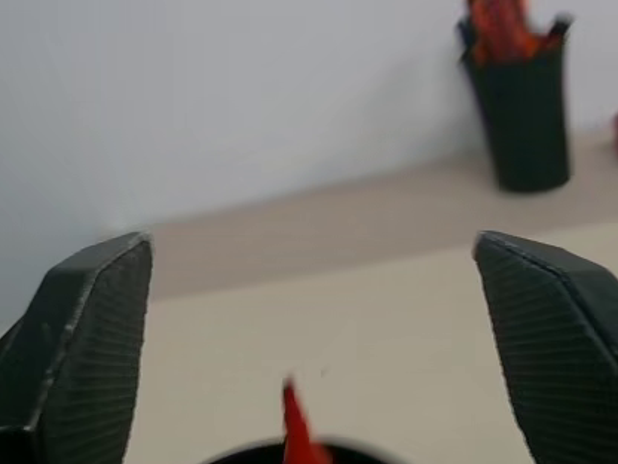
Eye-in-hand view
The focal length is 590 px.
distance camera to point (566, 275) (inches):
3
range to point (91, 357) (inches):
3
more distant of point (467, 26) / point (489, 261):
point (467, 26)
point (63, 301) depth (from camera) (inches):
3
point (504, 341) depth (from camera) (inches):
4
sensor-to-point (495, 67) distance (inches):
19
point (467, 26) ↔ point (566, 275) distance (inches):
18
